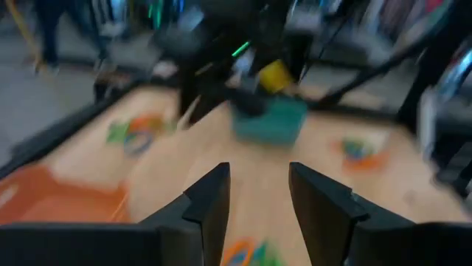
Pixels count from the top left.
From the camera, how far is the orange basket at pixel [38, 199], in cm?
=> ~32.6 cm
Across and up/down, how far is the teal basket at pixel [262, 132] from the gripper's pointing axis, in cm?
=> right by 3.9 cm, down by 10.4 cm
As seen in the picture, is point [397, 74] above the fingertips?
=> yes
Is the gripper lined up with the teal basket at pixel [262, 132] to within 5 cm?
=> no
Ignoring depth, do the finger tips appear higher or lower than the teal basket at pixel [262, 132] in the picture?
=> lower
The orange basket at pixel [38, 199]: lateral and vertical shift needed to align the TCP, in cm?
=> left by 28.6 cm, down by 13.9 cm
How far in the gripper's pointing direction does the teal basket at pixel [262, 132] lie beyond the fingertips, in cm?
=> ~35.8 cm
